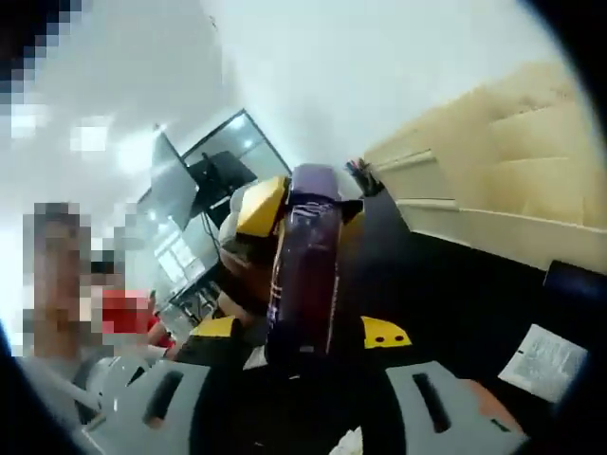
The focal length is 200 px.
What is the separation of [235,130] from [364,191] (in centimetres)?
244.1

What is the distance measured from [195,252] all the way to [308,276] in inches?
118.54

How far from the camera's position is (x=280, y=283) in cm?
8.8

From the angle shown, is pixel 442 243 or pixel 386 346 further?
pixel 442 243

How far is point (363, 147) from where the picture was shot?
0.689 m

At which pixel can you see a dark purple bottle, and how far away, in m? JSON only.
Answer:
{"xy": [305, 270], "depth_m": 0.089}

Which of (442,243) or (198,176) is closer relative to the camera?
(442,243)

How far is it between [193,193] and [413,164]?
713 millimetres

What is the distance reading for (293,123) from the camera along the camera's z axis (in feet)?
3.939

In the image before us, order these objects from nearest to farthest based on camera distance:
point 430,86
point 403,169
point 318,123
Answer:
point 403,169 → point 430,86 → point 318,123

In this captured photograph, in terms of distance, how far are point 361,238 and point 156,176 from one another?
103.5cm

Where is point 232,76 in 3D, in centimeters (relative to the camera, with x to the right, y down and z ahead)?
(-70.3, -154.6, 153.8)

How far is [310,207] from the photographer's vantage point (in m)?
0.097

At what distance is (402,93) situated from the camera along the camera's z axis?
1.113 feet

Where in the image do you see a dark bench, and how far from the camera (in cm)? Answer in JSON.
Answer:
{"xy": [446, 284], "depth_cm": 15.7}

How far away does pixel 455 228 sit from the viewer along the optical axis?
0.597 ft

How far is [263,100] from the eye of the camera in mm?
1398

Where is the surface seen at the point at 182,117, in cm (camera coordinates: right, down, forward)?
(-140.7, -130.4, 180.6)

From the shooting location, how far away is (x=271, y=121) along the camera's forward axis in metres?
1.650
